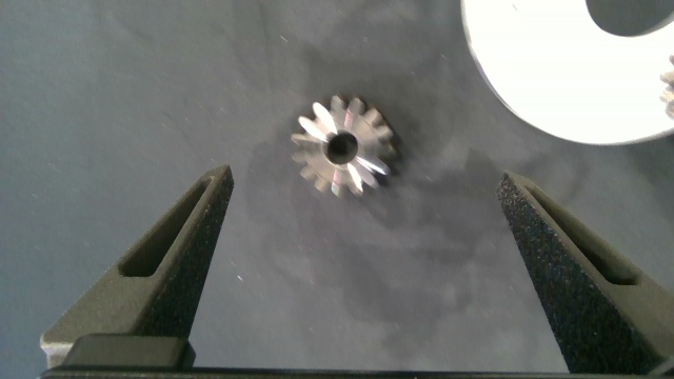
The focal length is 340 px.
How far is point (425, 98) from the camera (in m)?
0.162
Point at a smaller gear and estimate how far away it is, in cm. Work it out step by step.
Location: (341, 146)
Endpoints: (298, 145), (391, 145)
Size in the image = 391 − 298 = 93 px
Actual size ≈ 4.0 cm
Distance = focal length × actual size / size in the image = 340 × 4.0 / 93 = 14.6 cm
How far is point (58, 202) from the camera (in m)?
0.190
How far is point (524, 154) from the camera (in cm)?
17.0
